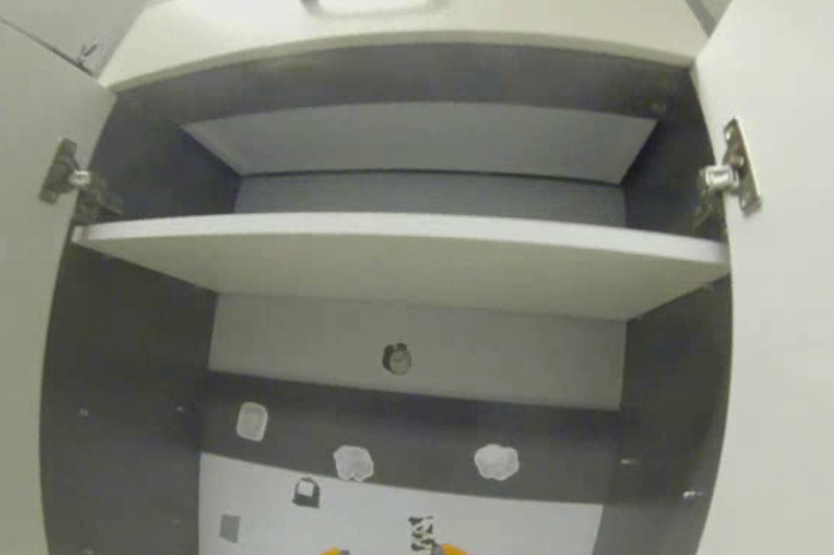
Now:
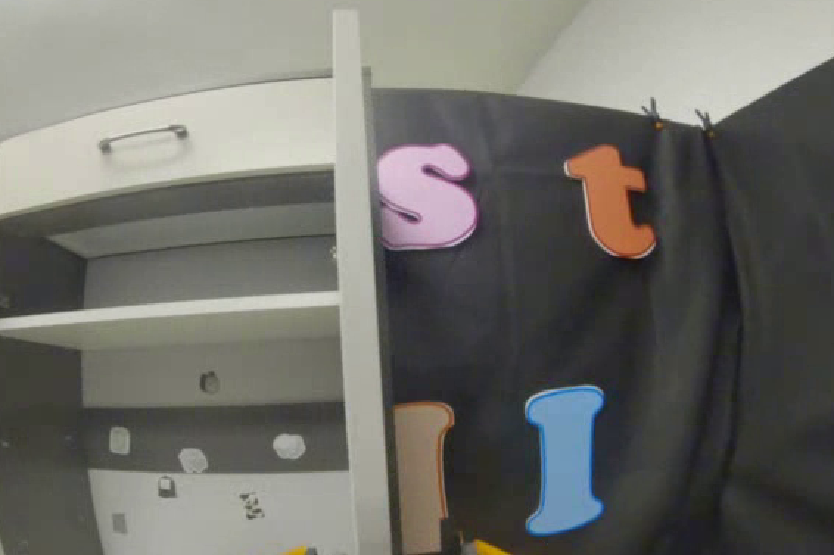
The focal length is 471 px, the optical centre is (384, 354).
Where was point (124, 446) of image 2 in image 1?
[257, 430]
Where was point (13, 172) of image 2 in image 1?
[160, 32]
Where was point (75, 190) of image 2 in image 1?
[255, 41]
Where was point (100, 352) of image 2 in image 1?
[246, 297]
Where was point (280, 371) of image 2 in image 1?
[504, 357]
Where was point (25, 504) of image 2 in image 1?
[98, 498]
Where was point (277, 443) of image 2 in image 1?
[481, 456]
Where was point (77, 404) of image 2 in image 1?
[200, 364]
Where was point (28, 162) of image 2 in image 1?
[185, 18]
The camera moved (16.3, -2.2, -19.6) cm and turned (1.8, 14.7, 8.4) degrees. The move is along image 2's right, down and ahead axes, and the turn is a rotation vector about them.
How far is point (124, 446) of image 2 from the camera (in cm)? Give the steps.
Match in image 1: (257, 430)
Lens distortion: too large to triangulate
Depth ≈ 70.2 cm
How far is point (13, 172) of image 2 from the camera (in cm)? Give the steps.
Match in image 1: (160, 32)
Lens distortion: too large to triangulate
Depth ≈ 44.6 cm
